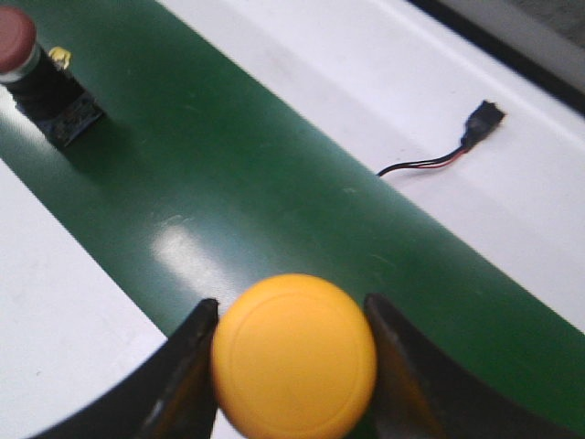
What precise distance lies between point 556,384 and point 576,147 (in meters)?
0.200

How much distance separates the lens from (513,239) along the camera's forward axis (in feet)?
1.031

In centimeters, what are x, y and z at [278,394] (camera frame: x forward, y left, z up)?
(8.9, 0.2, -3.7)

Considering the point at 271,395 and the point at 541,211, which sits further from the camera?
the point at 541,211

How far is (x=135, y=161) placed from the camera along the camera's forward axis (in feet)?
0.904

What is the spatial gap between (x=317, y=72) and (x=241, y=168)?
14.4 centimetres

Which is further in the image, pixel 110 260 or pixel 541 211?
pixel 541 211

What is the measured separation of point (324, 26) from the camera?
1.284ft

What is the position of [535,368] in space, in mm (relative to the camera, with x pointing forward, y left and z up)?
(222, -120, -78)

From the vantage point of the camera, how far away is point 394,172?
0.335 meters

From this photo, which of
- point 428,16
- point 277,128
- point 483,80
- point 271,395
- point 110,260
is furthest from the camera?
point 428,16

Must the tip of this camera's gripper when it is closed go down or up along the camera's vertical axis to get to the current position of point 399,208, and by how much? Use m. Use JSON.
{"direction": "up", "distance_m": 0.032}

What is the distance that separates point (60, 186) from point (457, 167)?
0.271 metres

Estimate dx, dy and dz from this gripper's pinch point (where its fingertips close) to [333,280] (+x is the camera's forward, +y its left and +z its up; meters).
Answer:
(0.127, -0.021, -0.007)

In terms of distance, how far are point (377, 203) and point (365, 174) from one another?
19mm

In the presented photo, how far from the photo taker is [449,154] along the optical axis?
1.099 ft

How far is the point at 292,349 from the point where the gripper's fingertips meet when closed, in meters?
0.024

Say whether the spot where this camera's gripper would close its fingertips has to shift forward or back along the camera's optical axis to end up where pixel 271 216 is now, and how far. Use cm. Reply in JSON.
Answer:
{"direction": "forward", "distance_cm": 14.1}

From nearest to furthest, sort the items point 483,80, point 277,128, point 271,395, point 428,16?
point 271,395 → point 277,128 → point 483,80 → point 428,16

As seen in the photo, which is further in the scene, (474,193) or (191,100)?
(474,193)

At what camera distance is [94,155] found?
27.8 centimetres

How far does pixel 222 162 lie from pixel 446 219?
16.3cm

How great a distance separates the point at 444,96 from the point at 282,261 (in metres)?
0.209

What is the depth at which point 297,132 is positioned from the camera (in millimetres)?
276

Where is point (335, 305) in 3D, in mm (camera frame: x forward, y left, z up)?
(98, -10, -21)

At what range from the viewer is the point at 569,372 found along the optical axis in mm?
220

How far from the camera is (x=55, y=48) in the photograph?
31.0 cm
